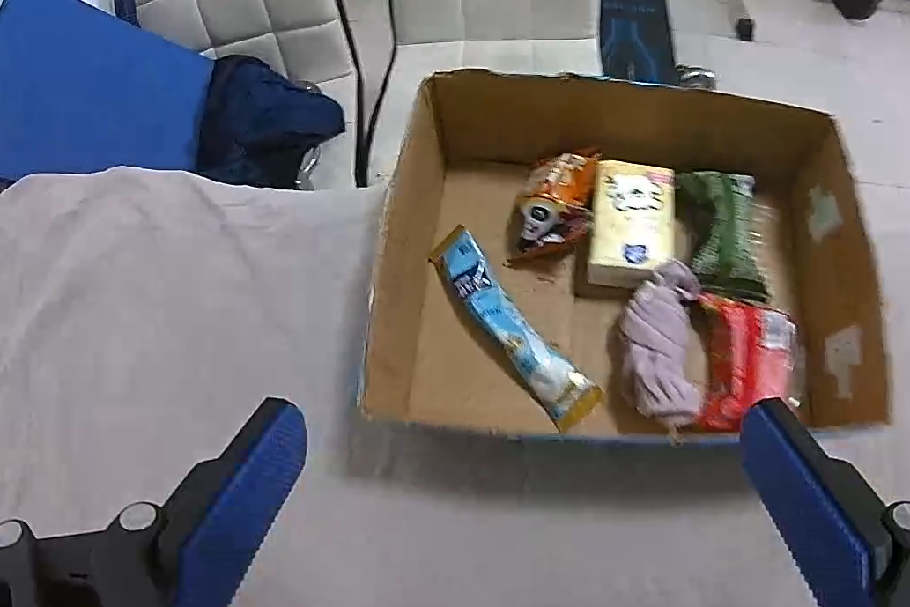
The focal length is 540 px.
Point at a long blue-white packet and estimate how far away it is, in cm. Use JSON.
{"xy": [511, 329], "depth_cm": 38.3}
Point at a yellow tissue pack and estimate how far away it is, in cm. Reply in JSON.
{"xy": [632, 219], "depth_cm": 40.2}
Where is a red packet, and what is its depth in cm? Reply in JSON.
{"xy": [746, 360], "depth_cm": 36.3}
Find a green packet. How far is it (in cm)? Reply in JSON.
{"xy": [724, 219], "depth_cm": 39.4}
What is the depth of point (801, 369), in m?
0.390
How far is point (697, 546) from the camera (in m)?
0.334
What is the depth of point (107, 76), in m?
0.603
